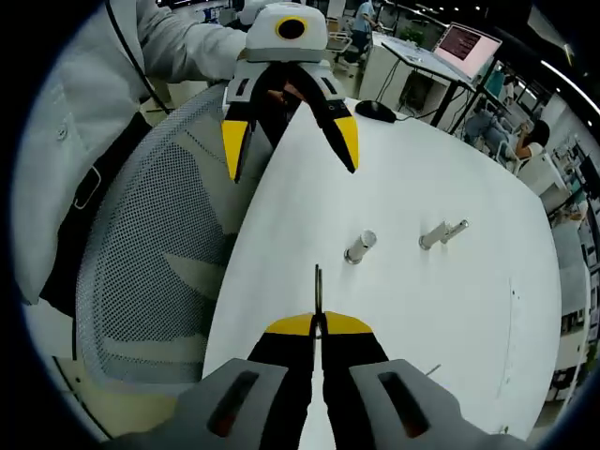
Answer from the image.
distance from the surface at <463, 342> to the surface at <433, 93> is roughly 227.7 centimeters
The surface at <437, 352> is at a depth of 21.0 centimeters.
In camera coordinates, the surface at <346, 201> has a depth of 30.8 centimeters.
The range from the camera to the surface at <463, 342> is 21.4 centimeters.
